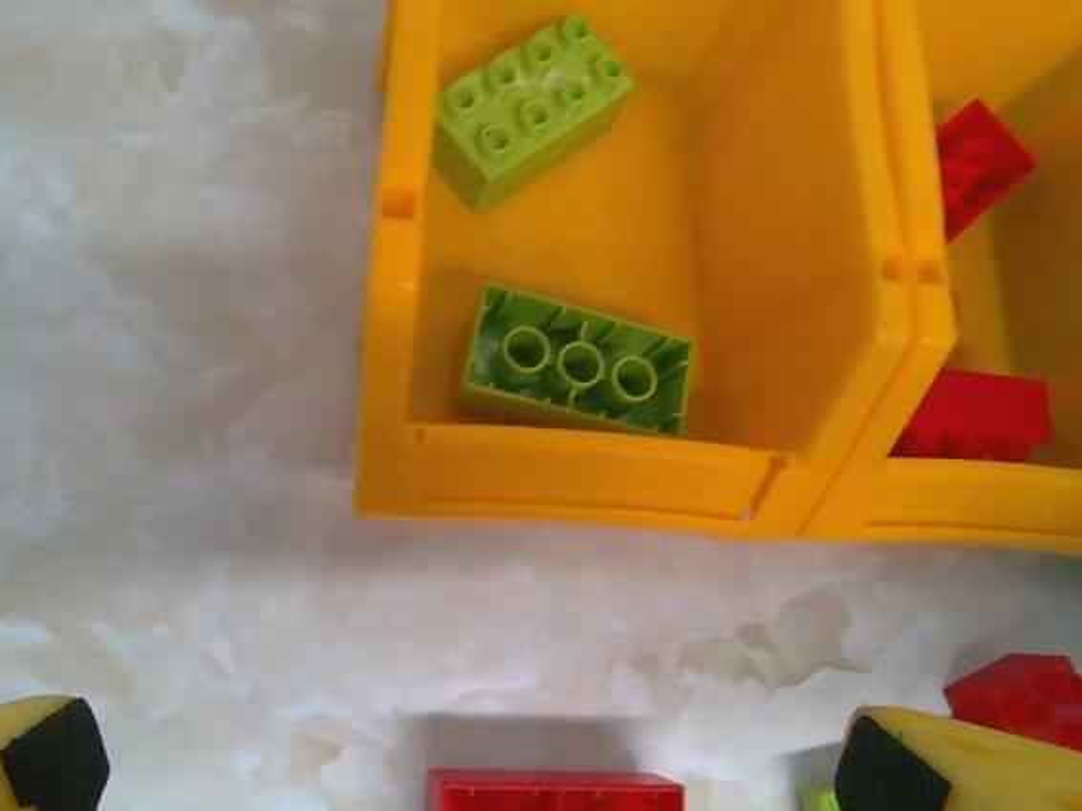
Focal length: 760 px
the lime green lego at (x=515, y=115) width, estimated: 3.5 cm
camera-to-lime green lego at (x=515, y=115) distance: 22.7 cm
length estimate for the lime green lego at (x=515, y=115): 6.3 cm
